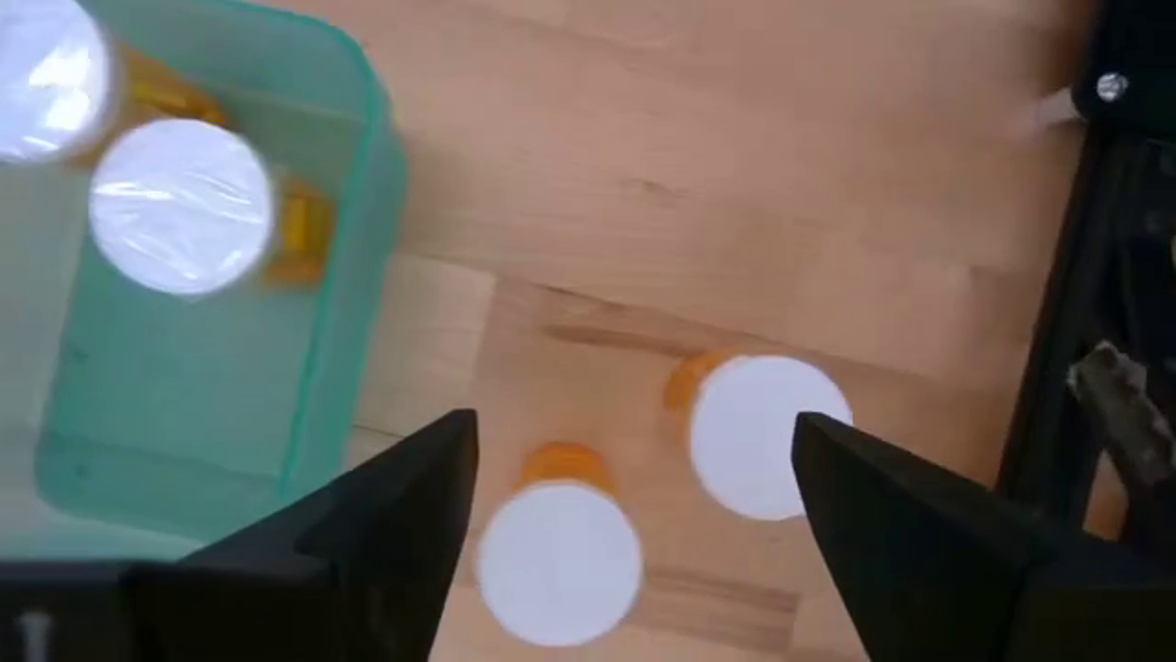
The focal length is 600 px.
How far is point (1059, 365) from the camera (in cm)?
21.4
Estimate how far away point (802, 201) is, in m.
0.225
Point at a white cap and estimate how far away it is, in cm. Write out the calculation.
Location: (561, 548)
Endpoints: (478, 564), (642, 564)
Span in the image = 642 − 478 = 164 px
Real span ≈ 4.4 cm
Distance = focal length × real span / span in the image = 600 × 4.4 / 164 = 16.1 cm
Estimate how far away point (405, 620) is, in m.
0.074
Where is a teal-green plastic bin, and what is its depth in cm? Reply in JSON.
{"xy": [177, 401], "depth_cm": 22.0}
